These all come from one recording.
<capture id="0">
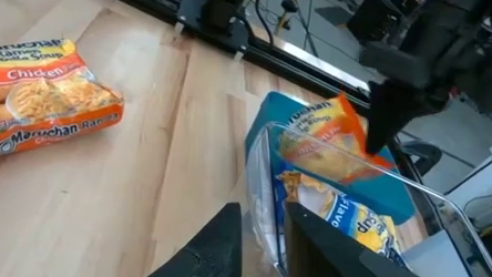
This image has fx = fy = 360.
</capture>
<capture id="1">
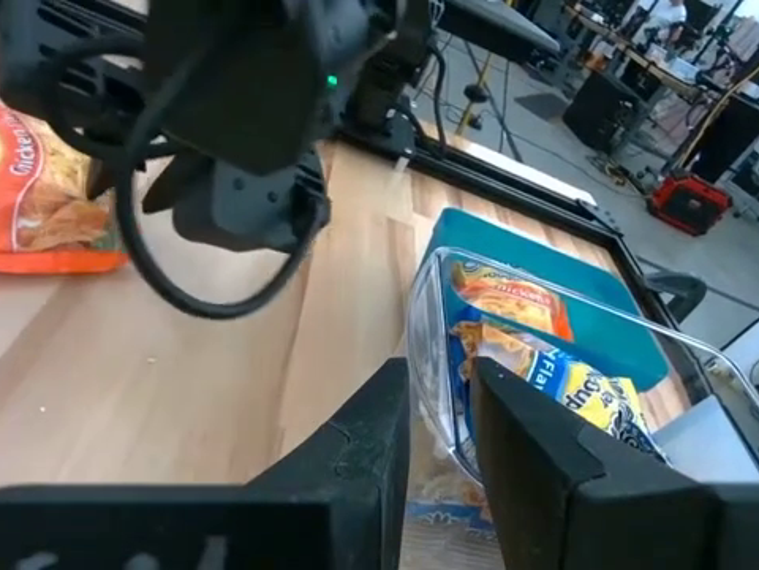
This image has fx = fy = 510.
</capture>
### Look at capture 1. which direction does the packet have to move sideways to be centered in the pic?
left

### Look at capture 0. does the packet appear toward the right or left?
left

